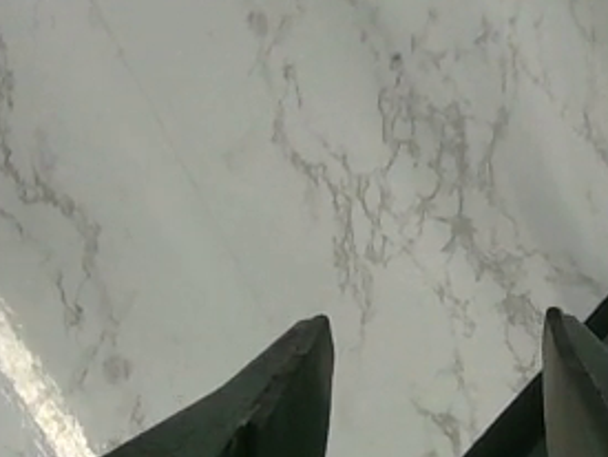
Q1. Is the spot at (476, 27) farther from the camera than the spot at (208, 109), or is it the other way around?
A1. Between the spot at (208, 109) and the spot at (476, 27), the one that lies farther from the camera is the spot at (476, 27).

Q2. Please identify which of the spot at (520, 202) and the spot at (65, 274) is nearest the camera.
A2. Of the spot at (520, 202) and the spot at (65, 274), the shallower in depth is the spot at (65, 274).

Q3. how far the spot at (520, 202) from the spot at (476, 27)
(in inches)
A3. Going straight from the spot at (520, 202) to the spot at (476, 27) covers 4.8 inches.

Q4. How far from the spot at (158, 442) is the spot at (80, 248), in inches?
A4. A string stretched from the spot at (80, 248) to the spot at (158, 442) would measure 12.7 inches.

Q5. what is distance of the spot at (158, 442) to the camera
(in inches)
A5. The spot at (158, 442) has a depth from the camera of 3.7 inches.

Q6. Checking: how far is the spot at (80, 248) from my camera right now, in inches?
A6. The z-distance from the camera to the spot at (80, 248) is 15.9 inches.

Q7. Find the distance between the spot at (286, 199) and the camera. (in inches)
A7. Along the camera's viewing axis, the spot at (286, 199) is 18.5 inches out.

